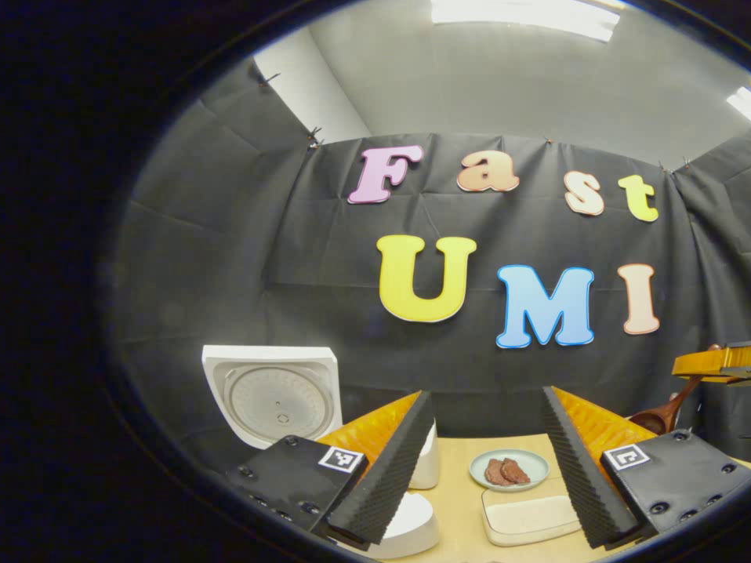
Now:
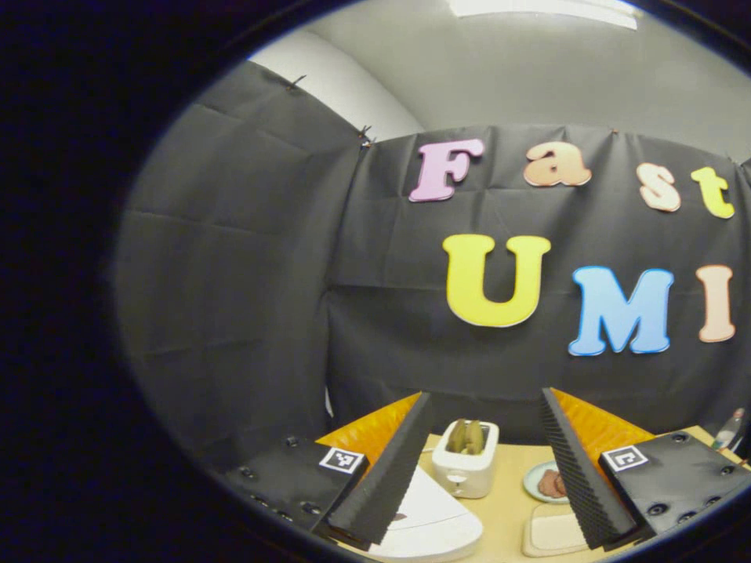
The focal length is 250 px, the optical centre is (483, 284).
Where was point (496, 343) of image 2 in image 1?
[425, 338]
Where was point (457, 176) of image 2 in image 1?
[394, 180]
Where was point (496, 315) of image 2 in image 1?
[425, 311]
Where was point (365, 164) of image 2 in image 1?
[310, 165]
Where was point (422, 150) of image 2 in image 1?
[365, 154]
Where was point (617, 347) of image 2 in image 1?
[542, 340]
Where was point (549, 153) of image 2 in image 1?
[483, 160]
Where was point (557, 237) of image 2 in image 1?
[484, 239]
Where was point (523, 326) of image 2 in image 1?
[451, 321]
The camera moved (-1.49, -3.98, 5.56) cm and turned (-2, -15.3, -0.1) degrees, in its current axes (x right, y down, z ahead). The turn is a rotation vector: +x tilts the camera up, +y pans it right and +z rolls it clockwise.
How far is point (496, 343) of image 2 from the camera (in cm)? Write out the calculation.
In image 1: (425, 338)
Lens distortion: too large to triangulate
Estimated depth ≈ 79.9 cm
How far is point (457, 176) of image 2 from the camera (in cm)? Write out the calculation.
In image 1: (394, 180)
Lens distortion: too large to triangulate
Estimated depth ≈ 90.7 cm
